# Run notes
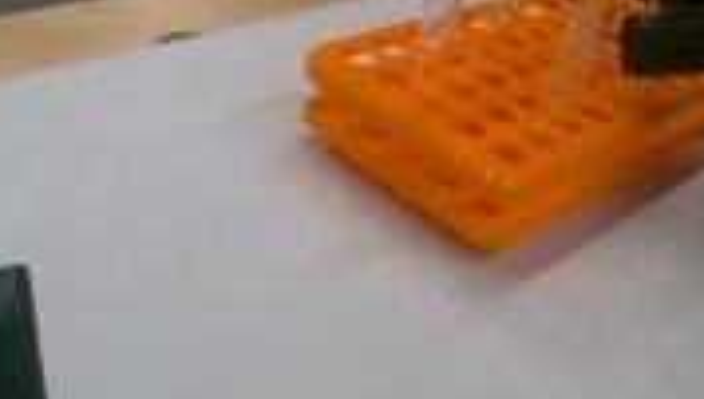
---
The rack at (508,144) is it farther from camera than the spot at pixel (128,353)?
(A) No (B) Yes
B
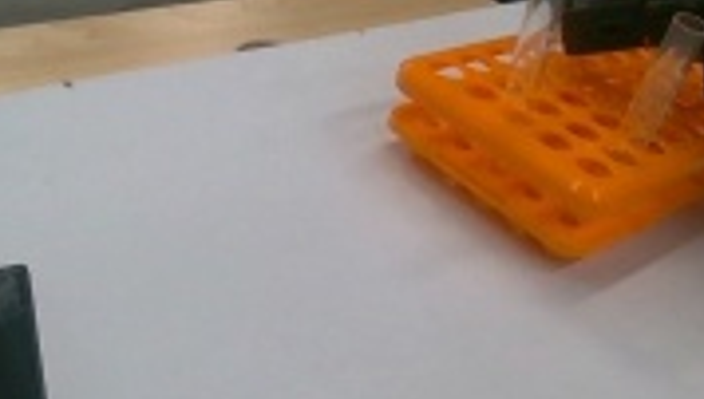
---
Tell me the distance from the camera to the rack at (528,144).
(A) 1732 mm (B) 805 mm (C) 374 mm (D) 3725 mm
C
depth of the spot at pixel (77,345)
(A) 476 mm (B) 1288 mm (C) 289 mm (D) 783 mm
C
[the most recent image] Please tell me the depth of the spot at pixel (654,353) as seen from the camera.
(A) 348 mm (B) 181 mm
A
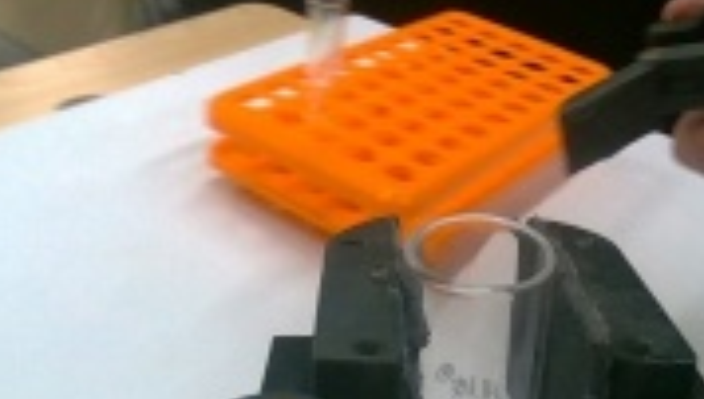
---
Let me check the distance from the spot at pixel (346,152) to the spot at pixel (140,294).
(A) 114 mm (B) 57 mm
A
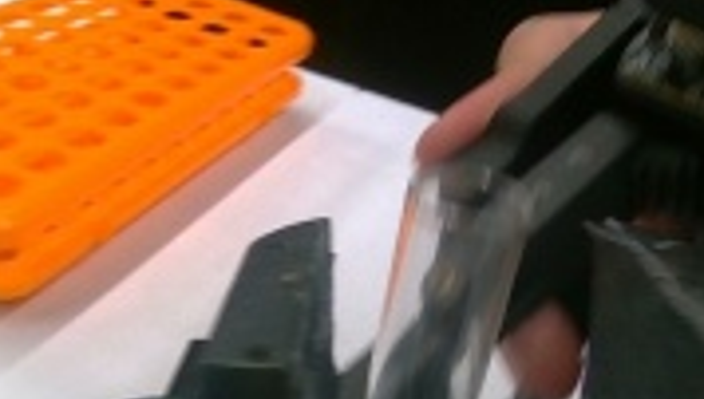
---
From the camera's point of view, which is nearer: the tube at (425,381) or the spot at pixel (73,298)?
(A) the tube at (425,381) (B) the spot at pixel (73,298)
A
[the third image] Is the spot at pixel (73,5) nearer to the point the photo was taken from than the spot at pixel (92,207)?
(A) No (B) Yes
A
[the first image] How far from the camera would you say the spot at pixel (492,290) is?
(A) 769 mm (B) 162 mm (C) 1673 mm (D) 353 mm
D
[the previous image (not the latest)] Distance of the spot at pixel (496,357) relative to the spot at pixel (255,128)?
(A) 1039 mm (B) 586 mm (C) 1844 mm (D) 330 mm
D
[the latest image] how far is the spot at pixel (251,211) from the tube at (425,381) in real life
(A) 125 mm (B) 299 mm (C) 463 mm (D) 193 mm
B
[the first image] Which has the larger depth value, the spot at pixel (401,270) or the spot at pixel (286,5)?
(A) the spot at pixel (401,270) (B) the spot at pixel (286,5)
B
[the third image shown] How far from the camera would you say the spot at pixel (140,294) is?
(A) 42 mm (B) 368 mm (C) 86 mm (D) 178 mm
B
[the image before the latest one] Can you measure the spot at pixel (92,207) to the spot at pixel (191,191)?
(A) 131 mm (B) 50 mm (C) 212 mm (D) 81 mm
B
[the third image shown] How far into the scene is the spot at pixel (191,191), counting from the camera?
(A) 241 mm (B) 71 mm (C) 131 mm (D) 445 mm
D
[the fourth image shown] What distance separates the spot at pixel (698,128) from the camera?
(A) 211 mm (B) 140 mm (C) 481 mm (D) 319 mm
B
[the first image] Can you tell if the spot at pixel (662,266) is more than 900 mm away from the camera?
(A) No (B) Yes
A
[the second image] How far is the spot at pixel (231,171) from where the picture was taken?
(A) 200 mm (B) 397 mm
B
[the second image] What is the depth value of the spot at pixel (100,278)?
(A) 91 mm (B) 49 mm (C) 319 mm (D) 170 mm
C
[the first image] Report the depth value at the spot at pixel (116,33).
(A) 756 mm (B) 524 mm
B
